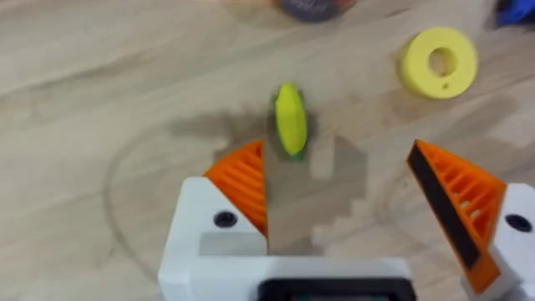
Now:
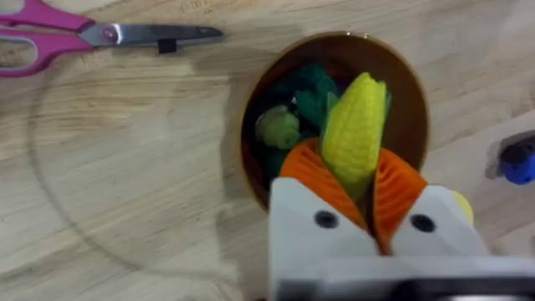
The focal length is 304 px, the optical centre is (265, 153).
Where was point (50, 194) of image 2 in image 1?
[136, 30]
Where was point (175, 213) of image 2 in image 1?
[223, 50]
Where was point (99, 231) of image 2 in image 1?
[167, 58]
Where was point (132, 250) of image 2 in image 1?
[190, 74]
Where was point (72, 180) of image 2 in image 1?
[151, 21]
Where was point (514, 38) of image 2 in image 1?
out of view
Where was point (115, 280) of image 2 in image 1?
[177, 95]
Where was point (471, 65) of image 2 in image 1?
out of view
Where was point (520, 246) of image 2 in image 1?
[520, 100]
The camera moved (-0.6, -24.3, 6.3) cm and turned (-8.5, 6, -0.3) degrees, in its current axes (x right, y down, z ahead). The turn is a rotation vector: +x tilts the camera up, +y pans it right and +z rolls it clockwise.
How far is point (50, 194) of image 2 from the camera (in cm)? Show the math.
Match in image 1: (136, 30)
Lens distortion: small
Corrected for the turn = (136, 30) rotated by (8.5, -6, 0.3) degrees = (85, -36)
Parallax in y = -36 - 194 = -230 px
Pixels from centre = -36 - 153 = -189 px
Depth = (focal length * move down - pixels from centre * move ahead) / parallax = (304 * (-24.3) - (-189) * 6.3) / (-230) = (-7387.2 - (-1190.7)) / (-230) = -6196.5 / (-230) = 26.9 cm
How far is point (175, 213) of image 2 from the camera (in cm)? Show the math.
Match in image 1: (223, 50)
Lens distortion: small
Corrected for the turn = (223, 50) rotated by (8.5, -6, 0.3) degrees = (187, -7)
Parallax in y = -7 - 213 = -220 px
Pixels from centre = -7 - 153 = -160 px
Depth = (focal length * move down - pixels from centre * move ahead) / parallax = (304 * (-24.3) - (-160) * 6.3) / (-220) = (-7387.2 - (-1008)) / (-220) = -6379.2 / (-220) = 29.0 cm
